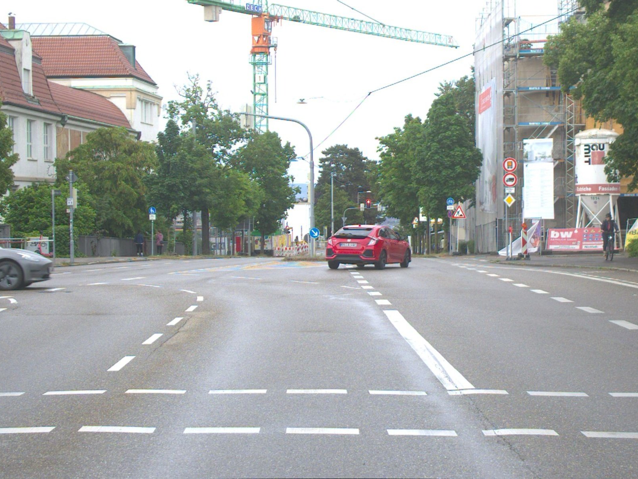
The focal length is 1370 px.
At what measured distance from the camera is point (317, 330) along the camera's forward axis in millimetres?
18886

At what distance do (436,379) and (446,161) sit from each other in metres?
65.1

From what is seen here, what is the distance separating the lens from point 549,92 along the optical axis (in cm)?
7865

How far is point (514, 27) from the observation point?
77367 millimetres

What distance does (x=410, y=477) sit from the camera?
8085 millimetres

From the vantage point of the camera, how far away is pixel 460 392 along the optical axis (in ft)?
39.3

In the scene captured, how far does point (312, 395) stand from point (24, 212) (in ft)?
199

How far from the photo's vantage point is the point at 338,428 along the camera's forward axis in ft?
32.9

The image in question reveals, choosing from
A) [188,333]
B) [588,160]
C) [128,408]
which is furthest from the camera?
[588,160]

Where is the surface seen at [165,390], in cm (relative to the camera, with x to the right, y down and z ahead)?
(-136, 132, 1208)

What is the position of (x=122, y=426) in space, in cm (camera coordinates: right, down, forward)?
(-142, 134, 988)

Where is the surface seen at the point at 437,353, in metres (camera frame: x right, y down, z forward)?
(1.36, 1.29, 15.66)

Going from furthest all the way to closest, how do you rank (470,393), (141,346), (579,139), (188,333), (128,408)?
(579,139), (188,333), (141,346), (470,393), (128,408)

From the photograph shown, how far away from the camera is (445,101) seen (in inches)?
3107

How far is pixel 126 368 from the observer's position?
1394 centimetres

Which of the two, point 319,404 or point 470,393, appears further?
point 470,393

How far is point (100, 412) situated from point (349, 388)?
2572 mm

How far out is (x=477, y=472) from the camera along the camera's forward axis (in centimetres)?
819

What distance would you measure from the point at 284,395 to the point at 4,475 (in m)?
4.06

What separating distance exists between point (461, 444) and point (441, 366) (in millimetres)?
4880

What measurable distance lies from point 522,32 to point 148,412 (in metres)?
71.3

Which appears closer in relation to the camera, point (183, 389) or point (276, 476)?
point (276, 476)
